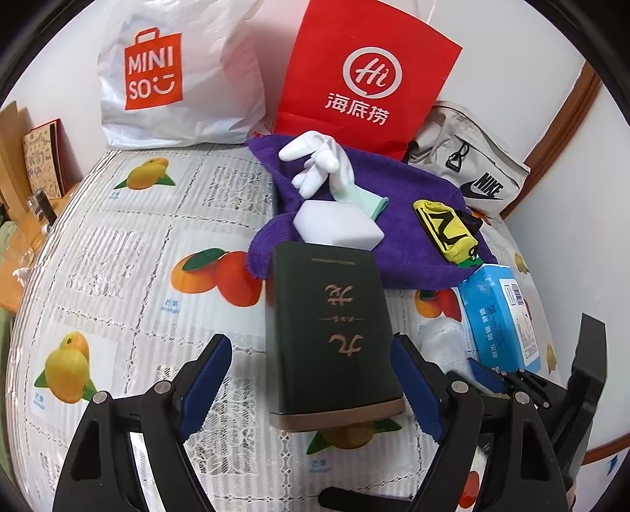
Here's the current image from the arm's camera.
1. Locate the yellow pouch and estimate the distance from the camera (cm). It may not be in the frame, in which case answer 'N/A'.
(445, 230), 31 centimeters
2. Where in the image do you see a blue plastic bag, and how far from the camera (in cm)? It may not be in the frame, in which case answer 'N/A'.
N/A
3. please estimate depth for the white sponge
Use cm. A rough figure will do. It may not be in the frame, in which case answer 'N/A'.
21 centimeters, roughly.
